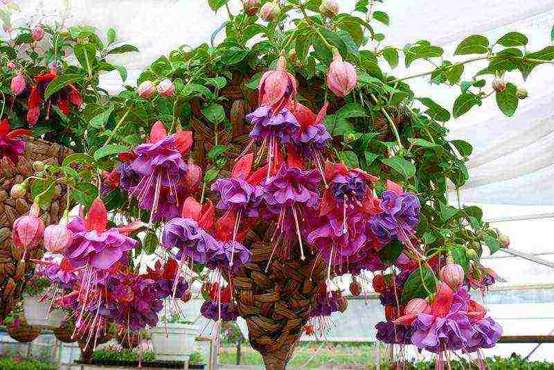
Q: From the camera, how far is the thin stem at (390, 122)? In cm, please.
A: 93.9cm
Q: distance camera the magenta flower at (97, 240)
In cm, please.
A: 80.5cm
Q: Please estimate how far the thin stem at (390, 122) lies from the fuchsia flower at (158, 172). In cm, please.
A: 28.5cm
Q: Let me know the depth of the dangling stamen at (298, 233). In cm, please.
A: 79.0cm
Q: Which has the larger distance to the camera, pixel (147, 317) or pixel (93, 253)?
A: Pixel (147, 317)
